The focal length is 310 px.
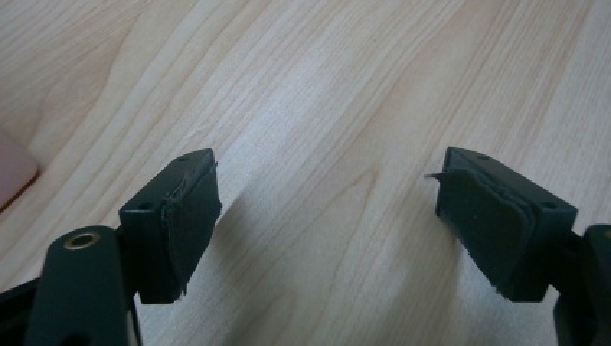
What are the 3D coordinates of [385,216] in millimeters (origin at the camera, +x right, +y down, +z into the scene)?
(26, 15, 104)

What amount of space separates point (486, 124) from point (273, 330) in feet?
0.341

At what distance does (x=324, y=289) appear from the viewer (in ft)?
0.313

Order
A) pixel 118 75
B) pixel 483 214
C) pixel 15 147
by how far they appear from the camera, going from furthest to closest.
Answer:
pixel 118 75, pixel 15 147, pixel 483 214

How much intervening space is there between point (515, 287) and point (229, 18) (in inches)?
5.89

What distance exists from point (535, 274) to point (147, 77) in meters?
0.149

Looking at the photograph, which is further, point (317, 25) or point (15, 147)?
point (317, 25)

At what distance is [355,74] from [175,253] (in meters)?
0.098

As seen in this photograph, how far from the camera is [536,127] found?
0.116m

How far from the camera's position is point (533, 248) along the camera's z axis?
0.062 meters

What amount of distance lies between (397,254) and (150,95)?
0.114 m

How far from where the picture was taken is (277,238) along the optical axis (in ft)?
0.336

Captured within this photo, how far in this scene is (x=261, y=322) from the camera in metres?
0.092

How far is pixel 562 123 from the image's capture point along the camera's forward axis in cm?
11.6

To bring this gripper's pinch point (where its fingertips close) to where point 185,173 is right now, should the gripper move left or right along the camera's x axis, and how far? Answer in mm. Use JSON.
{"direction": "left", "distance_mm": 40}

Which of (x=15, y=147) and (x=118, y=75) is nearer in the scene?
(x=15, y=147)

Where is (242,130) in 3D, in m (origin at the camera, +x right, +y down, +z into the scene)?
(-0.024, -0.016, 0.120)

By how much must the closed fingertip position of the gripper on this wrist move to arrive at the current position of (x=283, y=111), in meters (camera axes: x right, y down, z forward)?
(-0.019, -0.026, 0.012)

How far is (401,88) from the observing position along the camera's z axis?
125 mm

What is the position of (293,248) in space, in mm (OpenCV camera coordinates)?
(-4, 24, 101)

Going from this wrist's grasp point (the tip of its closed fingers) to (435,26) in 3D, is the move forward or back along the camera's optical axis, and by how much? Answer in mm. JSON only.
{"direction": "forward", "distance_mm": 27}

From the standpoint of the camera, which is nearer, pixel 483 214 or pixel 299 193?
pixel 483 214

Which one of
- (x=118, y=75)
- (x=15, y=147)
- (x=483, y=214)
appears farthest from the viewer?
(x=118, y=75)

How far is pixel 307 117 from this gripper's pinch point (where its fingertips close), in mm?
27

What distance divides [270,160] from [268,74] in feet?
0.133

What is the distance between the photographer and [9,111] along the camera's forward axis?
12.9cm

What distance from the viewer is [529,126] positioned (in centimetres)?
11.6
